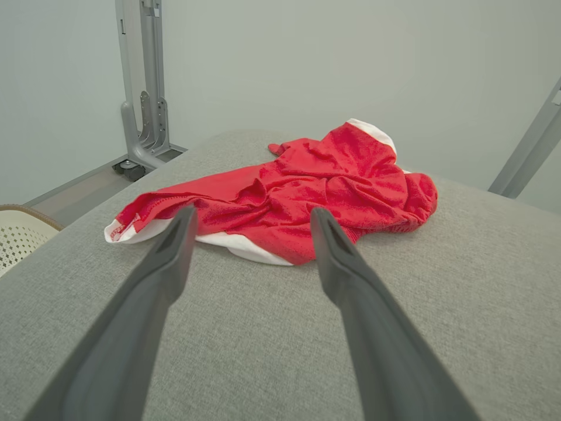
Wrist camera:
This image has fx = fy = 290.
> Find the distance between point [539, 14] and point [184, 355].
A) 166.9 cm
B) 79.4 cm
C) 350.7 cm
B
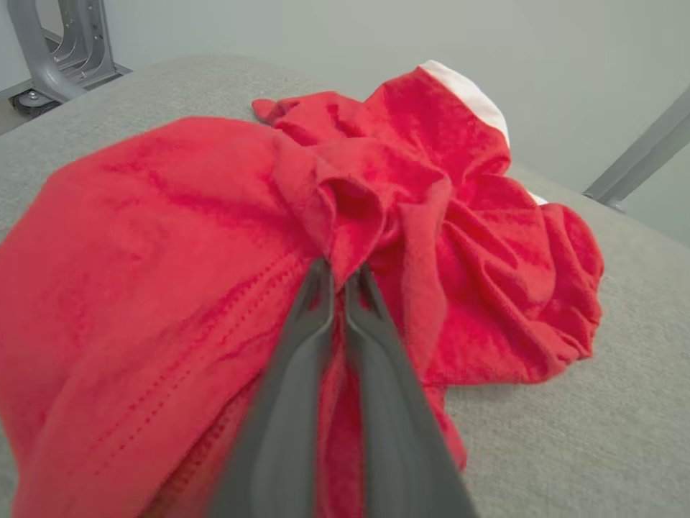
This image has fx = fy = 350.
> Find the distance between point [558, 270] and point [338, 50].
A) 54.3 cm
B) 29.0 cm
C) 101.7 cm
A
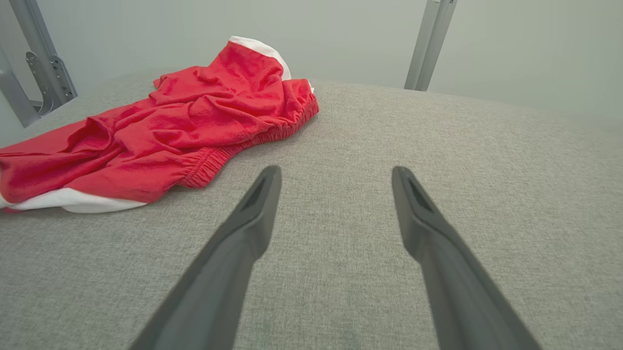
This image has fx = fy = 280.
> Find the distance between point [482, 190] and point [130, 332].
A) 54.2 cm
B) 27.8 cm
B
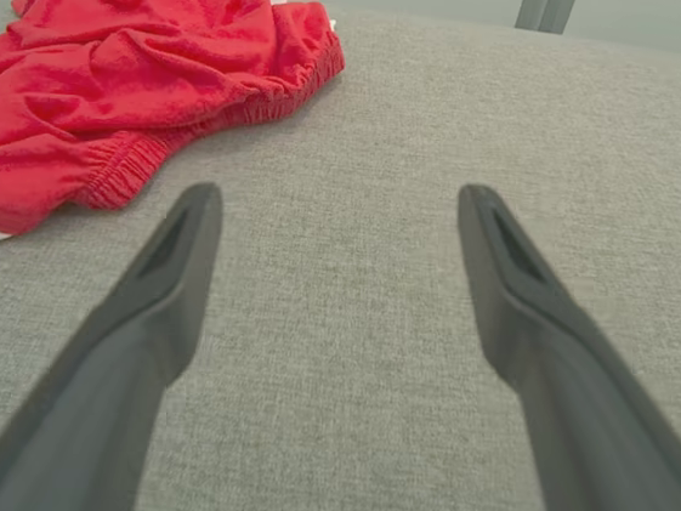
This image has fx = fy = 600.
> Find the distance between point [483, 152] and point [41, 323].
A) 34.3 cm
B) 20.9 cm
B
